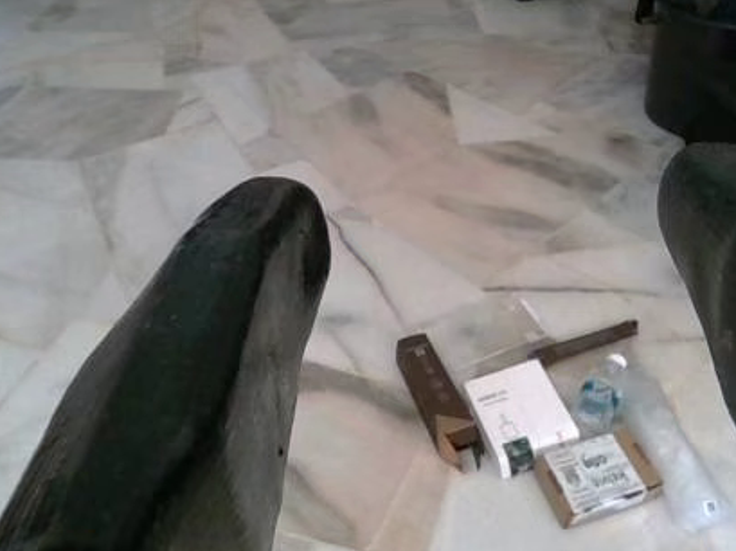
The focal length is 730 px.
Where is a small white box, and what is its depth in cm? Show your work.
Position in the image: (517, 407)
Opposite edges: (498, 372), (538, 452)
Span in the image = sqrt((538 - 498)^2 + (452 - 372)^2) = 89 px
Physical span ≈ 11.5 cm
Depth = focal length * physical span / span in the image = 730 * 11.5 / 89 = 94.3 cm
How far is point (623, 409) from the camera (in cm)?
93.8
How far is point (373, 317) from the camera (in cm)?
108.9
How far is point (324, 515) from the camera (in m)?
0.843
